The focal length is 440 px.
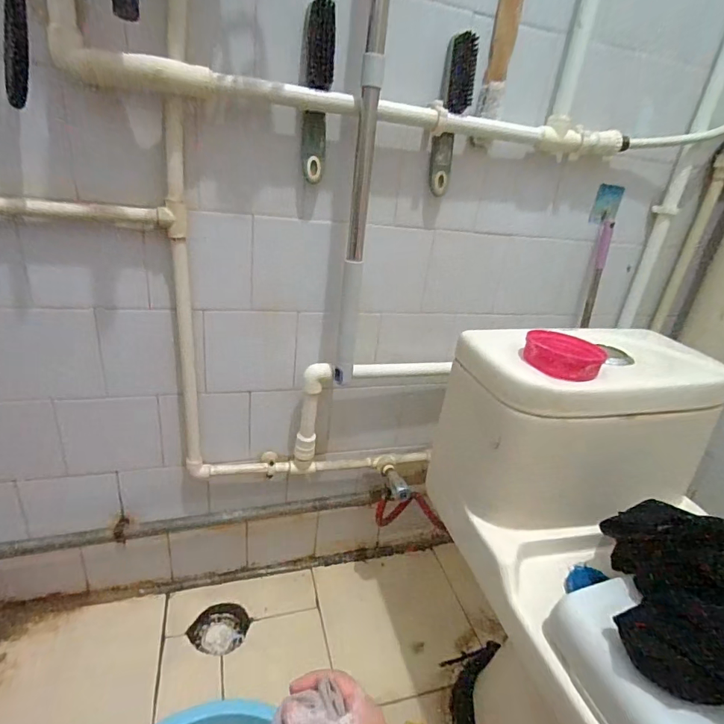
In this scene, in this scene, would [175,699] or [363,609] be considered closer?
[175,699]

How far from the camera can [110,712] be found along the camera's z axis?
0.709 metres

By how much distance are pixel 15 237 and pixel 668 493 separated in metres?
1.000

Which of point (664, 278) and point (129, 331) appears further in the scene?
point (664, 278)

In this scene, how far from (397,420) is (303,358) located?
0.248 m

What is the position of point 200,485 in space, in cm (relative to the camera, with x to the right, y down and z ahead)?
(-29.8, 22.7, 81.1)

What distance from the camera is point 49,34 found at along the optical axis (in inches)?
19.10

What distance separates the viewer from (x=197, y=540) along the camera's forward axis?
2.973ft

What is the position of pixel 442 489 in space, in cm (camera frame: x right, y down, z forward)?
(12.2, 19.2, 66.5)

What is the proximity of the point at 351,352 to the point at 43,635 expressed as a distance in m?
0.759

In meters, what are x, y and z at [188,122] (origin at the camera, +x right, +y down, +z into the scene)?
(-0.224, -0.309, 0.568)

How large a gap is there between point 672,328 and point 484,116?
0.674 m

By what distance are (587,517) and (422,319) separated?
16.49 inches

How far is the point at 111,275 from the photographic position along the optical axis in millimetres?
634

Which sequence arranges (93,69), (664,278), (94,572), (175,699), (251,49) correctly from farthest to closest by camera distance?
(664,278), (94,572), (175,699), (251,49), (93,69)

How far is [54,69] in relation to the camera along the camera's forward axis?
518mm

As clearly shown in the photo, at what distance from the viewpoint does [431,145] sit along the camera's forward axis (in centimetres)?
68.7

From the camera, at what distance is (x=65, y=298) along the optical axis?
0.629 metres

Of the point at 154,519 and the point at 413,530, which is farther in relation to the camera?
the point at 413,530

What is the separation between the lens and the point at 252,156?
2.019 ft

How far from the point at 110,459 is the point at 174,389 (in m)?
0.177

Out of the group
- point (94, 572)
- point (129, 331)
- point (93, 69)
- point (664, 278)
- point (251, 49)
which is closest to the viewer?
point (93, 69)

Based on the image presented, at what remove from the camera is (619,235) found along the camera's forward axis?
2.884ft
